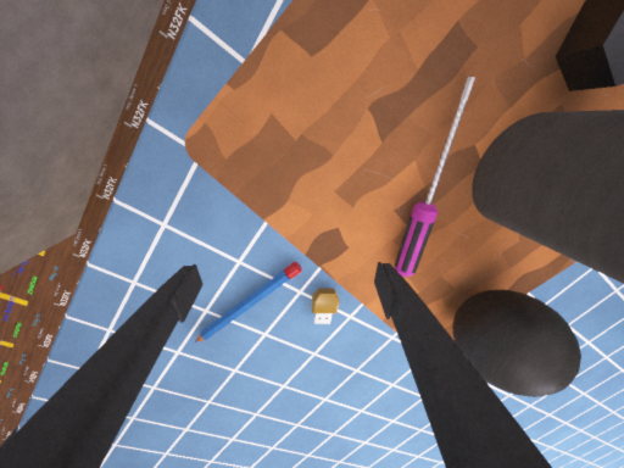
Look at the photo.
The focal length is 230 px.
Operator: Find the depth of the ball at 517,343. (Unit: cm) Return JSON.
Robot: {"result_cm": 13.7}
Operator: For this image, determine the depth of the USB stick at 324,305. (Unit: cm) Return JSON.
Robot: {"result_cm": 16.3}
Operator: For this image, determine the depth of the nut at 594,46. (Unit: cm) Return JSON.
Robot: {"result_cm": 10.5}
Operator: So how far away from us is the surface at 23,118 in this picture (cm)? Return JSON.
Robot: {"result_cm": 41.4}
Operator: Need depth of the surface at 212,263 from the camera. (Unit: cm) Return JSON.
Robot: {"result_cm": 15.0}
